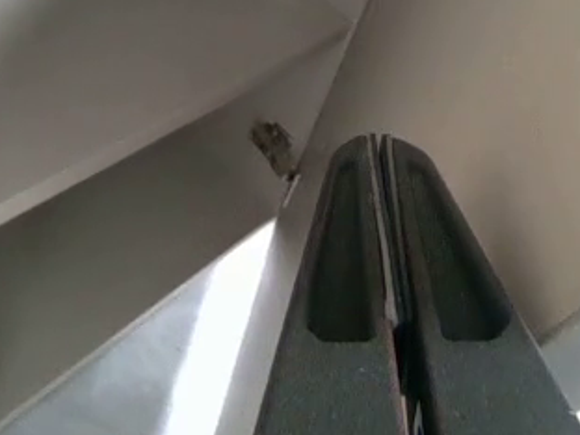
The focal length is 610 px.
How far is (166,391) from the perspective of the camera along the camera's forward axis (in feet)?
2.304

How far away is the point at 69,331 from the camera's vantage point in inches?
22.60

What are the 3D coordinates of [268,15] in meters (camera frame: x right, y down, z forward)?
(-0.016, -0.160, 0.476)

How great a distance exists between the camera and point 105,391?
2.219 feet

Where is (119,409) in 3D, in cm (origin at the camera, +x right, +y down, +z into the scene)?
(-18.0, 20.6, 67.4)

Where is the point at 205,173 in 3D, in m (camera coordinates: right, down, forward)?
(-0.095, -0.051, 0.703)

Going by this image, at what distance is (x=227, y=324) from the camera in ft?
2.519

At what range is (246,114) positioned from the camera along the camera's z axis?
2.034ft

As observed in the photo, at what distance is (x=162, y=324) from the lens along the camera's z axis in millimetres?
741

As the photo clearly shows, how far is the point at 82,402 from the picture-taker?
2.171ft

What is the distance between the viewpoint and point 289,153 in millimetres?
610

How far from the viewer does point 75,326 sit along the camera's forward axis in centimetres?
57.8
